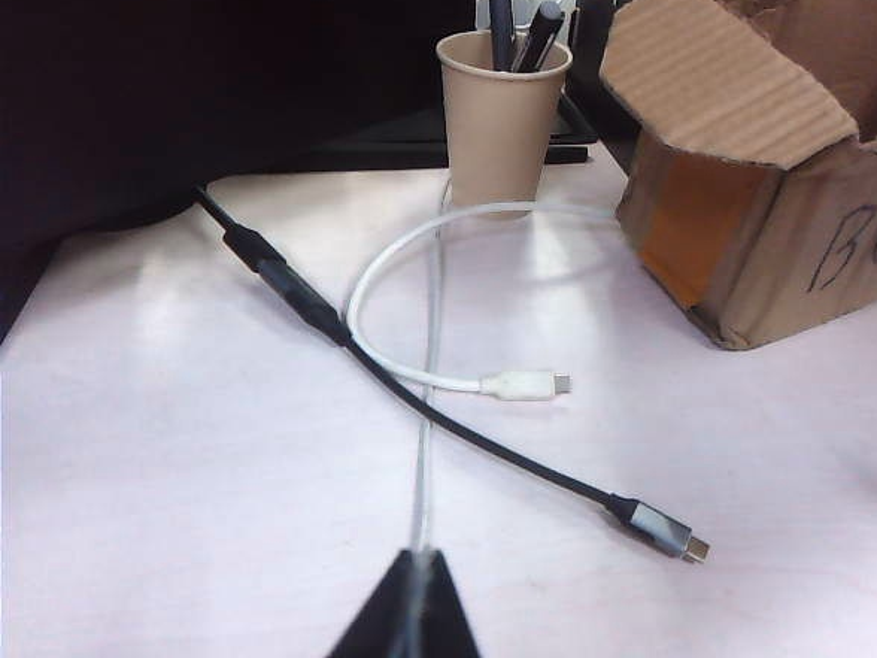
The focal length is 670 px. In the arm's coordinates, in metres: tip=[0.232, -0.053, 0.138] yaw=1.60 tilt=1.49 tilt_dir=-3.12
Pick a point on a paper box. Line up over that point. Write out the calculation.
Paper box: pixel (786, 79)
Where the gripper would land: below the picture
Offset right in the picture ≈ 0.112 m
Offset up in the picture ≈ 0.187 m
Picture right, in the arm's axes = (cos(yaw), sin(yaw)) = (cos(1.60), sin(1.60)) = (-0.029, 1.000)
Picture up, in the arm's axes = (-sin(yaw), cos(yaw)) = (-1.000, -0.029)
Move = offset right · picture right + offset up · picture up = 0.112 · (-0.029, 1.000) + 0.187 · (-1.000, -0.029) = (-0.190, 0.107) m
New position = tip + move = (0.232, -0.053) + (-0.190, 0.107) = (0.042, 0.054) m
Length of the move = √((-0.190)² + 0.107²) = 0.218 m
Already lined up (within 0.02 m)? 0.218 ≥ 0.02, so no
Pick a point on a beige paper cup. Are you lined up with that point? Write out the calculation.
Beige paper cup: pixel (498, 112)
Where the gripper would land: below the picture
Offset right in the picture ≈ 0.014 m
Offset up in the picture ≈ 0.297 m
Picture right, in the arm's axes = (cos(yaw), sin(yaw)) = (cos(1.60), sin(1.60)) = (-0.029, 1.000)
Picture up, in the arm's axes = (-sin(yaw), cos(yaw)) = (-1.000, -0.029)
Move = offset right · picture right + offset up · picture up = 0.014 · (-0.029, 1.000) + 0.297 · (-1.000, -0.029) = (-0.297, 0.005) m
New position = tip + move = (0.232, -0.053) + (-0.297, 0.005) = (-0.065, -0.048) m
Length of the move = √((-0.297)² + 0.005²) = 0.297 m
Lined up (within 0.02 m)? 0.297 ≥ 0.02, so no
